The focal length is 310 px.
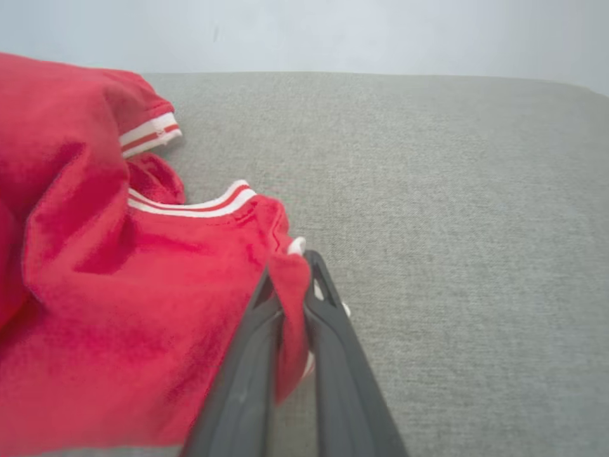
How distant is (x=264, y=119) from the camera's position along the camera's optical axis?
24.3 centimetres

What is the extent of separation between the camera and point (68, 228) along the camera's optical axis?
0.129 m

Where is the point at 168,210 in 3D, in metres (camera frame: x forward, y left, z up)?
(0.160, 0.070, 0.009)

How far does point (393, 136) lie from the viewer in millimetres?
225

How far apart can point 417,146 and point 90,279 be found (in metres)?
0.202

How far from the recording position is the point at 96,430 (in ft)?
0.320

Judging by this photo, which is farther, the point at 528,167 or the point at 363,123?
the point at 363,123

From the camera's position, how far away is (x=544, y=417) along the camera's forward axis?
10.2cm

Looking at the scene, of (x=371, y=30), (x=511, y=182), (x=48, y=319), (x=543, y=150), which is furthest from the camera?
(x=371, y=30)

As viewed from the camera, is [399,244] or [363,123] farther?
[363,123]

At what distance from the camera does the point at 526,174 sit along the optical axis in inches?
7.72

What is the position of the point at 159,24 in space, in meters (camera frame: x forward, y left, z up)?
(0.457, 0.206, 0.290)

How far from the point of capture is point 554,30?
42.8 cm

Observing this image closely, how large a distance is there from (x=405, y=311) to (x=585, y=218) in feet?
0.423

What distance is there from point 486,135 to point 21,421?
30.0cm

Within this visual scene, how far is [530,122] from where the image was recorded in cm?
25.1

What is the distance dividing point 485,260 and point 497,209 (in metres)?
0.042

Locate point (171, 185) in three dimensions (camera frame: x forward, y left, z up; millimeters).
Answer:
(177, 74, 24)

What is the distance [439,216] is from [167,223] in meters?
0.141

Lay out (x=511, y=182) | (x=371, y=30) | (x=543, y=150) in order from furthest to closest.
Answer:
1. (x=371, y=30)
2. (x=543, y=150)
3. (x=511, y=182)

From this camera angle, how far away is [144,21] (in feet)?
1.493

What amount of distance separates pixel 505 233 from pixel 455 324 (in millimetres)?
66
